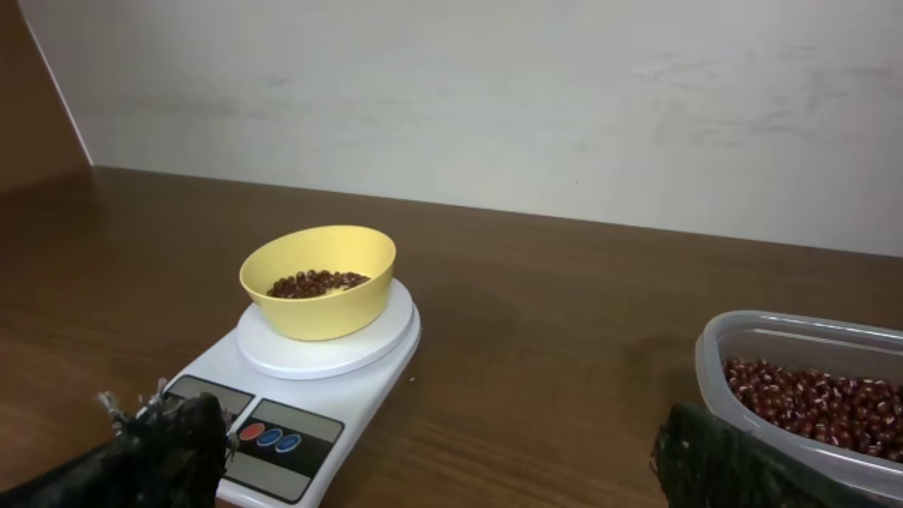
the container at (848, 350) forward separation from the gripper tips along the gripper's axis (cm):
16.0
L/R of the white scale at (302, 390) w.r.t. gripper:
left
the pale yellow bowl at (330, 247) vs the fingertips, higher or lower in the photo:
higher
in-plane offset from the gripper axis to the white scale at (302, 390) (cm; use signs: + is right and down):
-10.2, 14.8
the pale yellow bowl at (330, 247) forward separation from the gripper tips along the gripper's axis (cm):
30.0
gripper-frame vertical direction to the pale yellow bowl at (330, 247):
down
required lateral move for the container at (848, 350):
right
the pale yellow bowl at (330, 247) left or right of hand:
left
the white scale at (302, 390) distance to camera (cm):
31.9
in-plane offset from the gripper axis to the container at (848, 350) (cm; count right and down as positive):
24.7, 10.0
